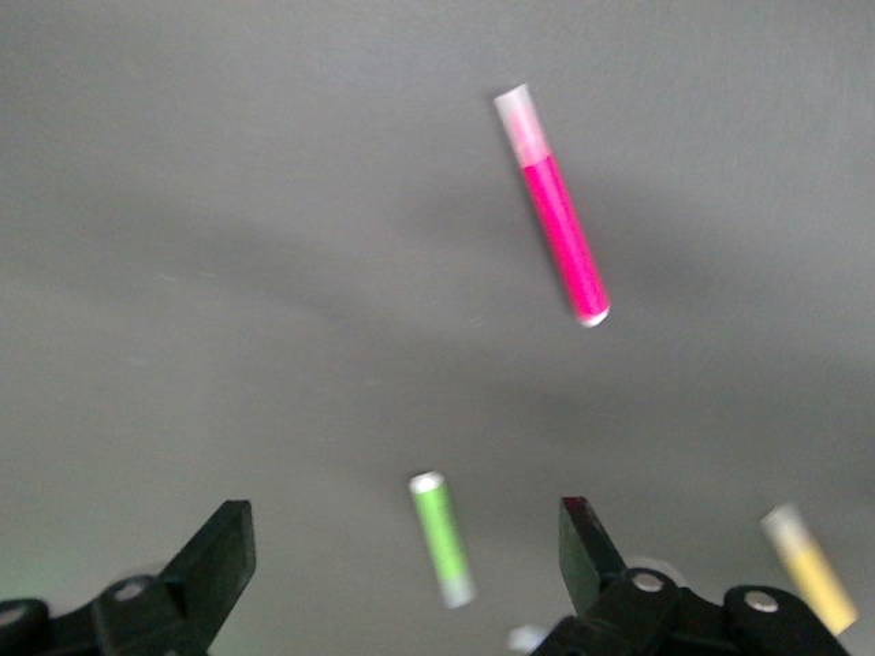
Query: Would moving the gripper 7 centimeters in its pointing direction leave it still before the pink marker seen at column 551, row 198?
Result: yes
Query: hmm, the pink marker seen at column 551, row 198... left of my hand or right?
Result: right
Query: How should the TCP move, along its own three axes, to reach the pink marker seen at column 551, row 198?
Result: right: 6.7 centimeters, then up: 12.2 centimeters, then forward: 12.2 centimeters
